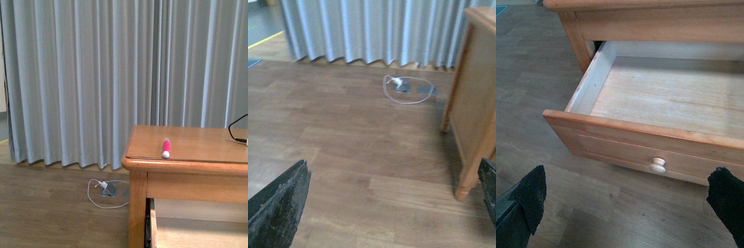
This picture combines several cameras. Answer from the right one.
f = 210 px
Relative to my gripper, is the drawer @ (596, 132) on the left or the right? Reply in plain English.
It's left for the drawer @ (596, 132).
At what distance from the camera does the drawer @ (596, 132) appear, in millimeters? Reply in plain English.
Close to 315 mm.
